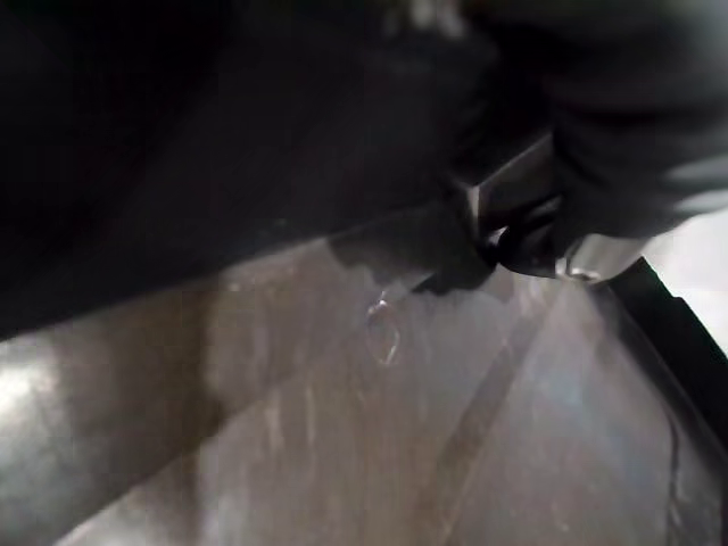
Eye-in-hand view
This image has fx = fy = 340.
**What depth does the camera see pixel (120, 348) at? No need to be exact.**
Somewhere near 54 millimetres.

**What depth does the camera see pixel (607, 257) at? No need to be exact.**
Somewhere near 71 millimetres.

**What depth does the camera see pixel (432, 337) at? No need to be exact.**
Somewhere near 91 millimetres.

